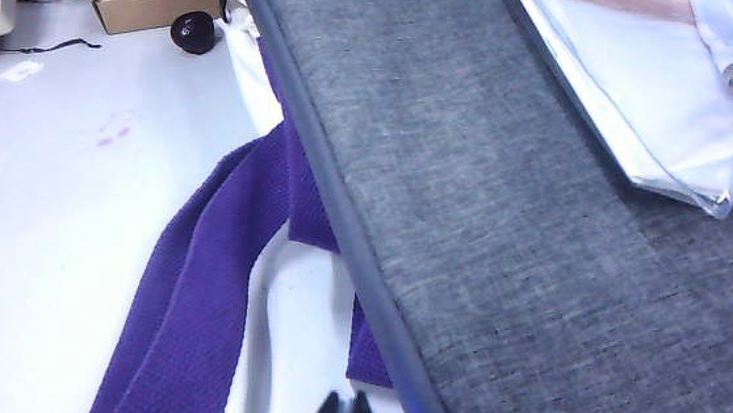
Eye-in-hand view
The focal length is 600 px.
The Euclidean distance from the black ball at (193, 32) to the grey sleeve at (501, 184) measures 30.4 centimeters.
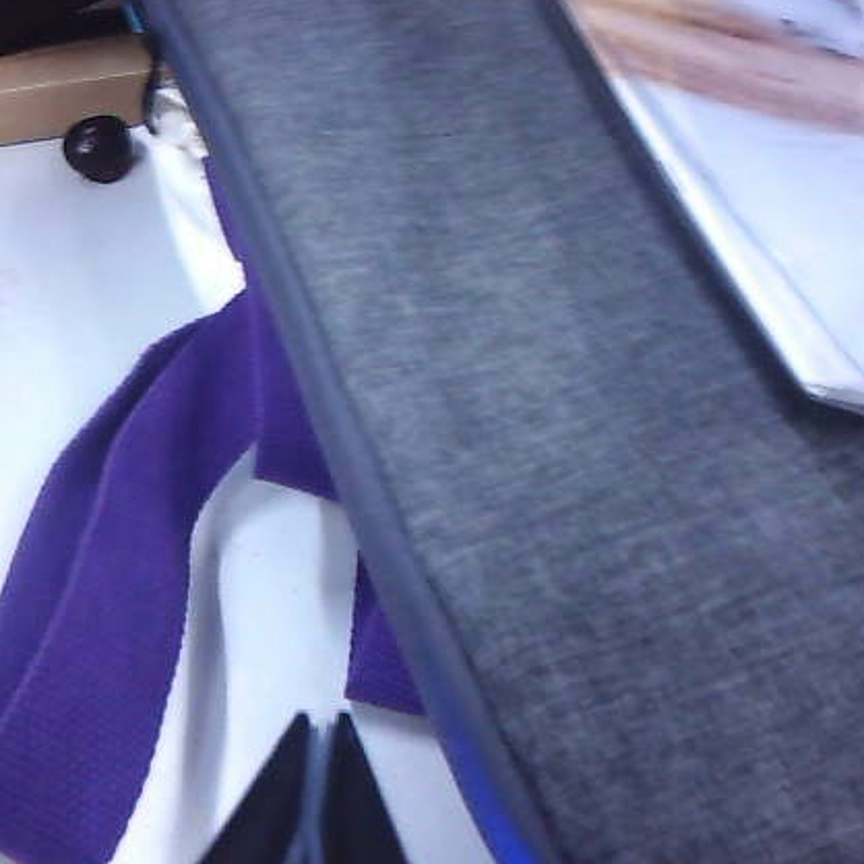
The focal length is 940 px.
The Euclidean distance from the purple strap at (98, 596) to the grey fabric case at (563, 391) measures 10.5 centimeters.
